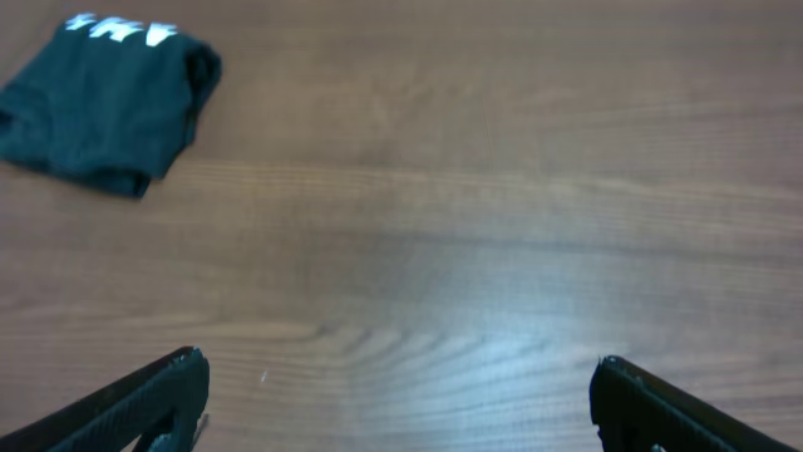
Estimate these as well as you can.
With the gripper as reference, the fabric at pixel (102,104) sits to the left.
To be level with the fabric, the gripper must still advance 33.6 cm.
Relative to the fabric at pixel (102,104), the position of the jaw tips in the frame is lower.
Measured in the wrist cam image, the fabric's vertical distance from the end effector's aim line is 0.6 cm up.
